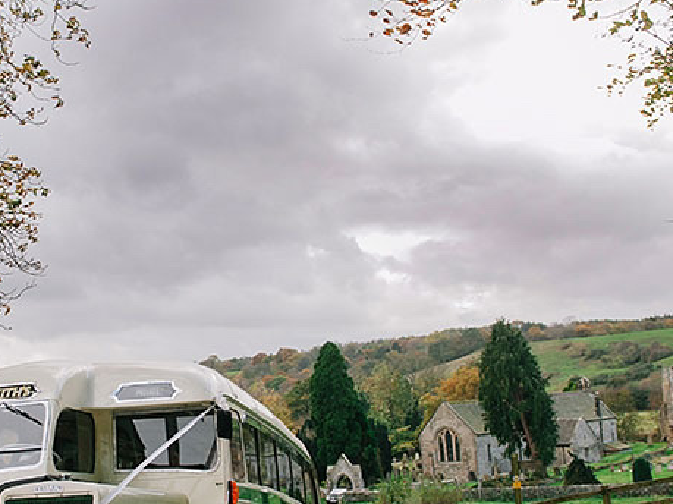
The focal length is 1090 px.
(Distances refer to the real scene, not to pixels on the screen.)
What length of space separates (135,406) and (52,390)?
1.00m

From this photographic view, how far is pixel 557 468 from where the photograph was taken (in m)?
80.2

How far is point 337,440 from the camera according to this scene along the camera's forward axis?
7977cm

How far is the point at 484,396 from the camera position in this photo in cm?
7495

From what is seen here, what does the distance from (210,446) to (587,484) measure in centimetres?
5057

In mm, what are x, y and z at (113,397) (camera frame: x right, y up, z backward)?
(-2278, -1491, -10967)

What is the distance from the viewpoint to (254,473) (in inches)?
479

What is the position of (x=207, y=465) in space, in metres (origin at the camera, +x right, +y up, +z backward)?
(-1.31, -2.17, -10.98)

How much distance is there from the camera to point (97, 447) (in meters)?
11.1

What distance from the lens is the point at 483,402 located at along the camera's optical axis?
247 feet

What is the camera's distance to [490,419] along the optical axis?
74715 mm

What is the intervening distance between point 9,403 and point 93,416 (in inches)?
42.1

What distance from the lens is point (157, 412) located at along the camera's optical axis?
11.2 meters

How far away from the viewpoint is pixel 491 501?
215ft

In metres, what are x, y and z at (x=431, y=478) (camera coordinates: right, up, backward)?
(3.03, -7.29, -35.32)
